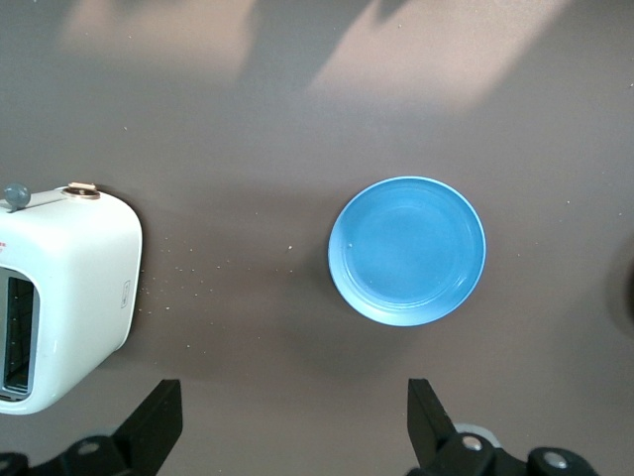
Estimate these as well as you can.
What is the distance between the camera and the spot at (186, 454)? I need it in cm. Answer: roughly 61 cm
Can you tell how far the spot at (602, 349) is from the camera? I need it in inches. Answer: roughly 21 in
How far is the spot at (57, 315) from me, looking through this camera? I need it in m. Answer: roughly 0.38 m
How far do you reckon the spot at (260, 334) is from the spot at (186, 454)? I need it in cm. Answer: roughly 25 cm
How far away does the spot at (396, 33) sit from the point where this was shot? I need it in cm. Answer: roughly 45 cm
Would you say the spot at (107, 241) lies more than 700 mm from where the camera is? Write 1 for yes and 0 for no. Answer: 0
